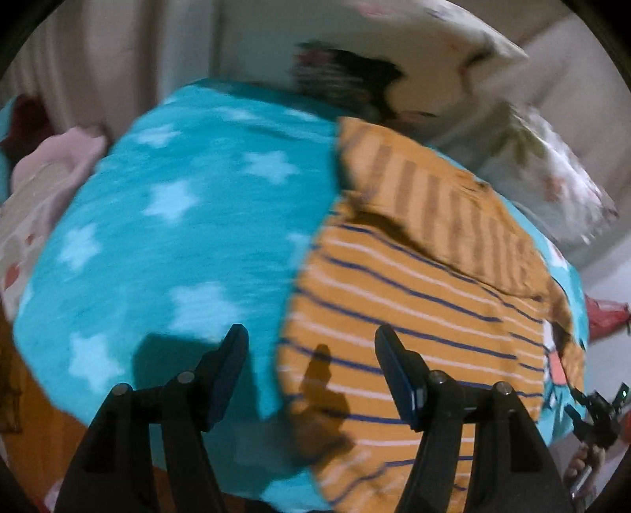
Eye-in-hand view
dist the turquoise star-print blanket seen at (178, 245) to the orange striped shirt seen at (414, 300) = 0.223 meters
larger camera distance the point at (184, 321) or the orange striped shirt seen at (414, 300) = the orange striped shirt seen at (414, 300)
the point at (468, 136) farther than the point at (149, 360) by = 0.209 meters
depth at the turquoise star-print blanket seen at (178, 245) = 0.190 meters
